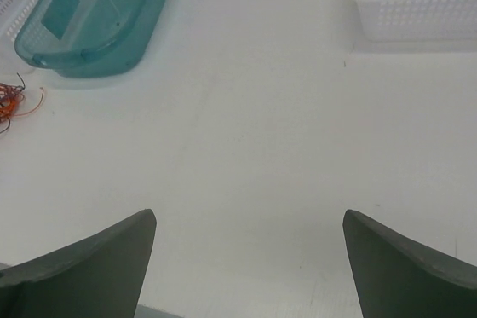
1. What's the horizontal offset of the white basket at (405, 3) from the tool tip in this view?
8.1 inches right
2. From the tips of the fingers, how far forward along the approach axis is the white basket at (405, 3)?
approximately 14.9 inches
